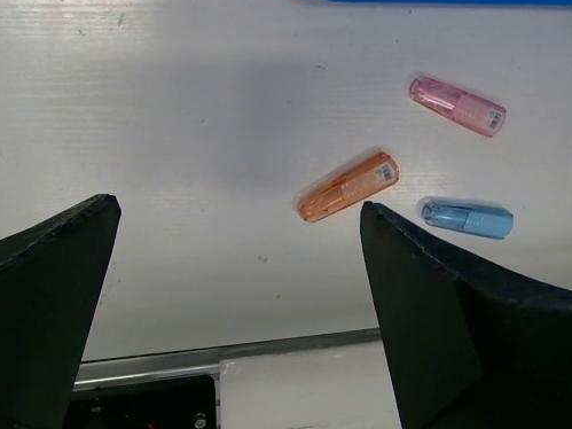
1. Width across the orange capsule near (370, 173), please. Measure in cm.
3.0 cm
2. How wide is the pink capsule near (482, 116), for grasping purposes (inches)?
0.9 in
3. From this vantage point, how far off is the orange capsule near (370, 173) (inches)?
13.8 in
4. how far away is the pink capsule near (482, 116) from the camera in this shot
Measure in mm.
354 mm
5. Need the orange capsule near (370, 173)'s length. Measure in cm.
8.5 cm
